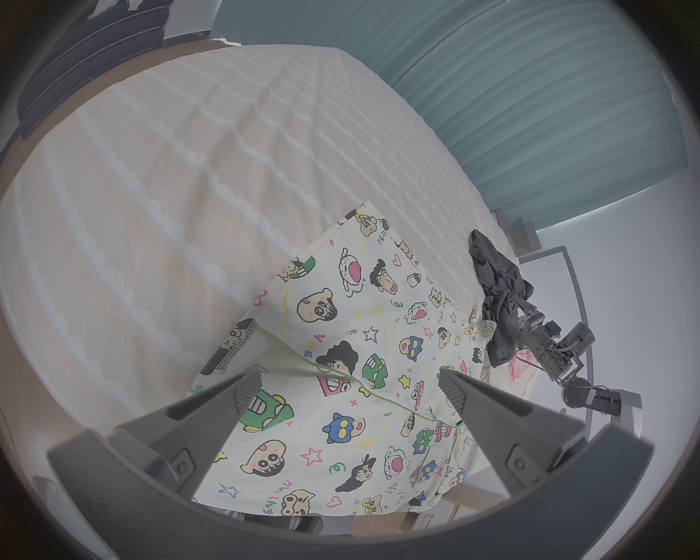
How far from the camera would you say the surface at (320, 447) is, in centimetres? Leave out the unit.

15.8

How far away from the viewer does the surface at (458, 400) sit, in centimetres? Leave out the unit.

7.2

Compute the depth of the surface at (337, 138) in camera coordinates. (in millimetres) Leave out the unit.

324

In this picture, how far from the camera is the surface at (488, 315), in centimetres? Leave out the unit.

52.0

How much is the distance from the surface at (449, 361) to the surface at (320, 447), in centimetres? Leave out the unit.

29.6

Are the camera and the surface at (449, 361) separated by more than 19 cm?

yes

